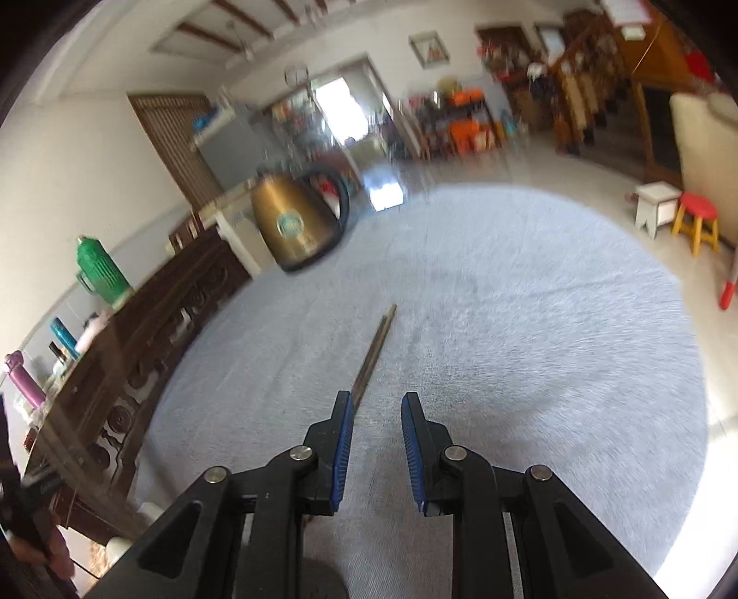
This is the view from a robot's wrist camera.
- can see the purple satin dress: no
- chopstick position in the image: (x=373, y=349)
